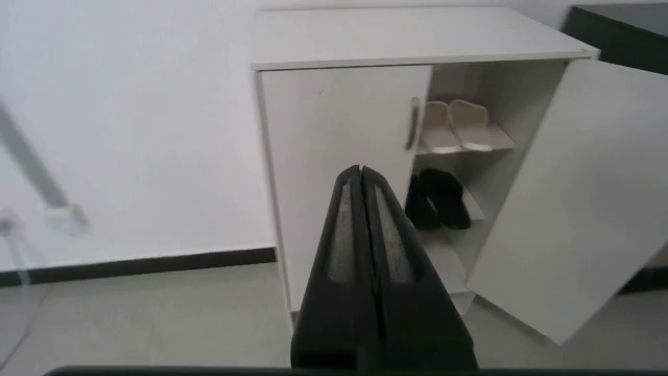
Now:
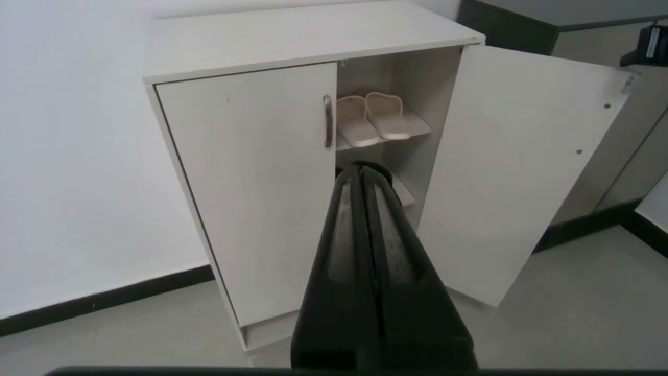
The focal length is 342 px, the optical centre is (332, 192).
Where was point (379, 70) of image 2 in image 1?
[466, 78]
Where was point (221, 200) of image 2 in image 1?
[298, 187]
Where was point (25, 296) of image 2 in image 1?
[113, 248]
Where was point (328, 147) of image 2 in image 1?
[407, 150]
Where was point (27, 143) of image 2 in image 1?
[136, 115]
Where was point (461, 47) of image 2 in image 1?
[567, 60]
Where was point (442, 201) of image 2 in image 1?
[516, 221]
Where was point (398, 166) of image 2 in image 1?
[470, 179]
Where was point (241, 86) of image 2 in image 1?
[336, 80]
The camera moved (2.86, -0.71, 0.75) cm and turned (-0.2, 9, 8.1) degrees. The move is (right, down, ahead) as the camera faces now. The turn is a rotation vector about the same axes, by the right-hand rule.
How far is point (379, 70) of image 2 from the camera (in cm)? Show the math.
In image 1: (466, 78)
Lens distortion: small
With the camera's turn undone = (466, 78) rotated by (0.2, -9, -8.1) degrees = (391, 68)
Parallax in x = 391 − 379 = 12 px
Pixels from centre = 391 − 332 = 59 px
Depth = (focal length × move right − pixels from centre × move ahead) ÷ parallax = (342 × 2.86 − 59 × 0.75) ÷ 12 = (978.12 − 44.25) ÷ 12 = 933.87 ÷ 12 = 77.8 cm
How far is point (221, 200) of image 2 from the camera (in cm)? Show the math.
In image 1: (298, 187)
Lens distortion: small
With the camera's turn undone = (298, 187) rotated by (0.2, -9, -8.1) degrees = (242, 194)
Parallax in x = 242 − 221 = 21 px
Pixels from centre = 242 − 332 = -90 px
Depth = (focal length × move right − pixels from centre × move ahead) ÷ parallax = (342 × 2.86 − (-90) × 0.75) ÷ 21 = (978.12 − (-67.5)) ÷ 21 = 1045.62 ÷ 21 = 49.8 cm
